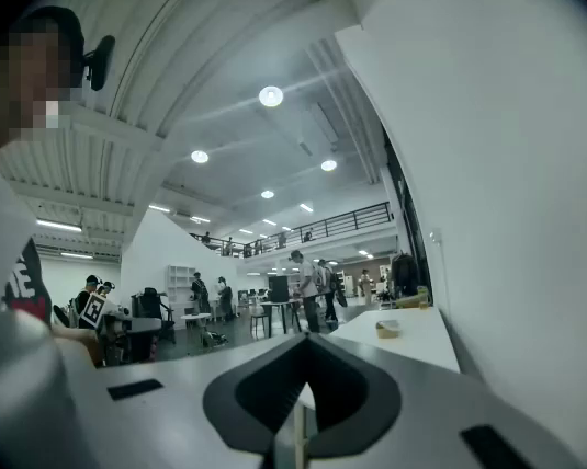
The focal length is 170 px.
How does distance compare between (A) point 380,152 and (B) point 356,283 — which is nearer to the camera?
(A) point 380,152

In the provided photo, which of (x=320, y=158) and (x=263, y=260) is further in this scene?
(x=263, y=260)

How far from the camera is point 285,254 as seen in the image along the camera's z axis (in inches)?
266.71

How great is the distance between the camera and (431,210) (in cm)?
86.6

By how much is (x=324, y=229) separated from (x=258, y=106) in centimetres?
483.2

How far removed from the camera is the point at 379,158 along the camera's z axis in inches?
182.39

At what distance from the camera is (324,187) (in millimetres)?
6858

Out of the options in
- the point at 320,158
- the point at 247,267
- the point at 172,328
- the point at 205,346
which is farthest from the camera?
the point at 247,267

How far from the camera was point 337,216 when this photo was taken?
6520mm

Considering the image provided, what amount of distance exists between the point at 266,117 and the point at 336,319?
17.948ft

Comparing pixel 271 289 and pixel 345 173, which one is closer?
pixel 271 289

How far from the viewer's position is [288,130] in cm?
446.9

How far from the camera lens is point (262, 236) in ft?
24.982

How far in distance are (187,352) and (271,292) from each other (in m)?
1.940

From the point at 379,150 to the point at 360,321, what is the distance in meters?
5.030

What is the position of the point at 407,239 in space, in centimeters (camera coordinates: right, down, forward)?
(328.0, 8.8, 414.8)

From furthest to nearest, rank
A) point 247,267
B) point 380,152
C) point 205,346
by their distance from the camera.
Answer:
1. point 247,267
2. point 380,152
3. point 205,346

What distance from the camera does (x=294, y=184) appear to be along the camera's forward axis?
6582 millimetres

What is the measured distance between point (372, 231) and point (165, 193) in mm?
8347

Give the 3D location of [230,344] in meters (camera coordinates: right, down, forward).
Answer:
(-1.257, 2.095, 2.732)

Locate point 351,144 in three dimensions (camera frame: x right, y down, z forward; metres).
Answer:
(1.841, -3.009, 4.945)

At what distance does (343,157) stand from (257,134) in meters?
2.952

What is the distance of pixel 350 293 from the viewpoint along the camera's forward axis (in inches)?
232.41
